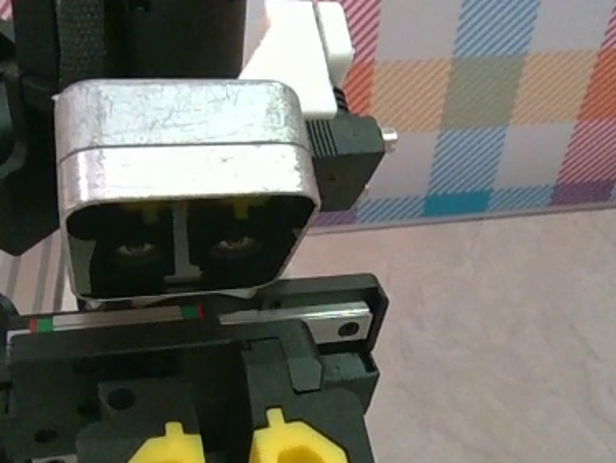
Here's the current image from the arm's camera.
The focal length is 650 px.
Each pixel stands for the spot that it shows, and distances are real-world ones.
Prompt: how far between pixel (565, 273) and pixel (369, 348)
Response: 56.5cm.

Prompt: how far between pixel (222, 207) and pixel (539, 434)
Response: 48.4cm.

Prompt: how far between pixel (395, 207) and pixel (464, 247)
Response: 13.6cm.

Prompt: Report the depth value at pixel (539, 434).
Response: 51.4cm.

